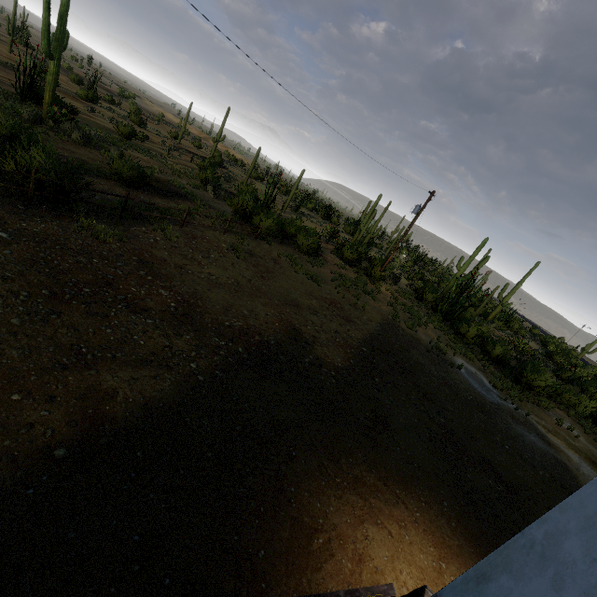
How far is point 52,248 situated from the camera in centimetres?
721

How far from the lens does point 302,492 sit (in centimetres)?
464

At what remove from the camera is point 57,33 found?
723 inches

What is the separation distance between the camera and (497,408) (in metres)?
13.7

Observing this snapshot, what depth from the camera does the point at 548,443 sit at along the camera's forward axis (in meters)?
13.0

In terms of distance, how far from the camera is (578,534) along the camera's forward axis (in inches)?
79.0

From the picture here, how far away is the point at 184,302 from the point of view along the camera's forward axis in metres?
7.77

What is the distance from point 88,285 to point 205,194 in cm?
1894

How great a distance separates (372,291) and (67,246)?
1780 cm

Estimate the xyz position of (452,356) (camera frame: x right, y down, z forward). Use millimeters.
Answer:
(9115, 3442, 17625)

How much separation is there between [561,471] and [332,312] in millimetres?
10253

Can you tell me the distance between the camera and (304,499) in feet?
14.9

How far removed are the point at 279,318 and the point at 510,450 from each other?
9240 millimetres

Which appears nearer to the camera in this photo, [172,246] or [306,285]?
[172,246]

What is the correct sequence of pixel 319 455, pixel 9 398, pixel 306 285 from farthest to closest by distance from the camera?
pixel 306 285
pixel 319 455
pixel 9 398

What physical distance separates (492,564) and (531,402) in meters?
20.0

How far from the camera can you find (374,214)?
35406mm

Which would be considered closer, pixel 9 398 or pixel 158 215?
pixel 9 398

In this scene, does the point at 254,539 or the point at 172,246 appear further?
the point at 172,246

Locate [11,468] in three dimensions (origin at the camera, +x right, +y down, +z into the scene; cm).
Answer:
(-307, 182, 319)

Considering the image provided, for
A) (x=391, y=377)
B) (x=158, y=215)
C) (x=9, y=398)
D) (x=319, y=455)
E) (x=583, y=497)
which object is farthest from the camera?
(x=158, y=215)

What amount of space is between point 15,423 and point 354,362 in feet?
26.8

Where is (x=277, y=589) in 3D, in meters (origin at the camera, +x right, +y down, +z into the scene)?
(-0.24, 3.36, 3.45)
